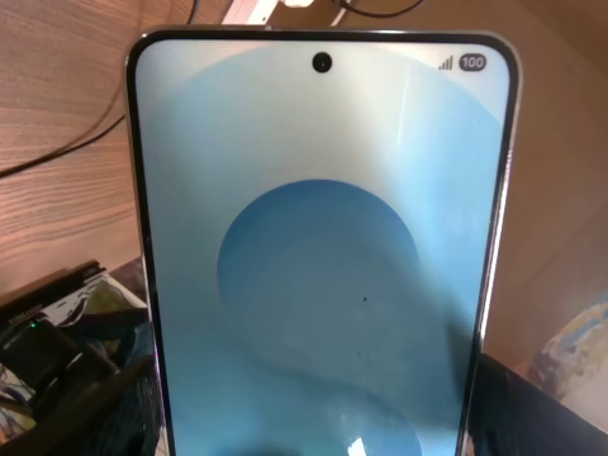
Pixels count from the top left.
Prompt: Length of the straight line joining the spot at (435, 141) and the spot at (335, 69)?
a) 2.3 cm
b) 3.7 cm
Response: a

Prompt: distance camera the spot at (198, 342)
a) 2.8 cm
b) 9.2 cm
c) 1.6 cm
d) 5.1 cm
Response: b

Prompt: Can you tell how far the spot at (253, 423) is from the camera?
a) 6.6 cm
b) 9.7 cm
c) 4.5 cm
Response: b

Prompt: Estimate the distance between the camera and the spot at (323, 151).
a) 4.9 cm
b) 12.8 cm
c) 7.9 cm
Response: c

